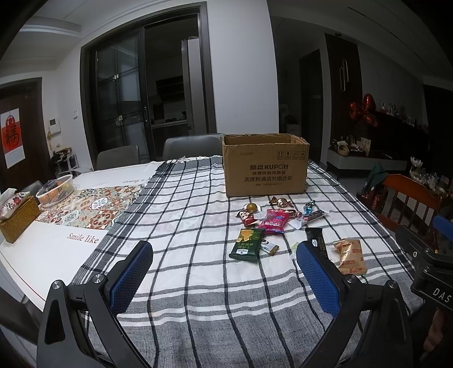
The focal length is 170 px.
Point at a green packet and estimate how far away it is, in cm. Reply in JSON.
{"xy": [246, 244], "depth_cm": 30.6}
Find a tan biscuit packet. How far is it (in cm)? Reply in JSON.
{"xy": [350, 256], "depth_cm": 22.4}
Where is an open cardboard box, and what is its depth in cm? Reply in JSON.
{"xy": [265, 167], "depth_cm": 44.6}
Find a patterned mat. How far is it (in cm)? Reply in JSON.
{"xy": [91, 207], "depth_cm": 50.6}
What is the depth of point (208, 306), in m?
0.214
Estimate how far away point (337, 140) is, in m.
2.226
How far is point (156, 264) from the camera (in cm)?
29.0
